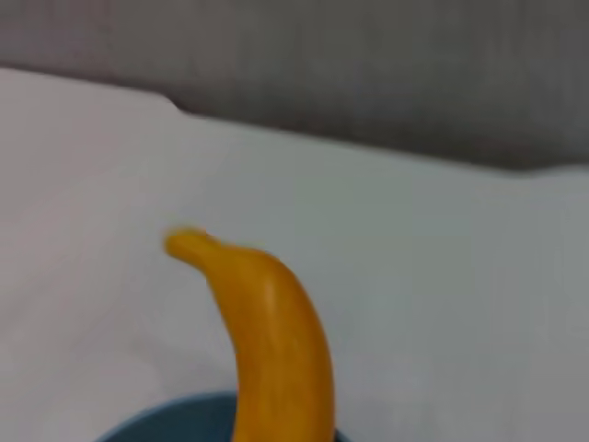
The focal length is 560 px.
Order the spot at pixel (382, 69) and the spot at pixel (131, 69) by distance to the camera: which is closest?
The spot at pixel (382, 69)
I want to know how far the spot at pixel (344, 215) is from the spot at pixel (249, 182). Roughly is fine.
Around 92 mm
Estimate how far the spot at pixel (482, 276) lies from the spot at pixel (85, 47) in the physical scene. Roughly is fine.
Around 492 mm
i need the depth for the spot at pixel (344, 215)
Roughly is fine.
Around 427 mm
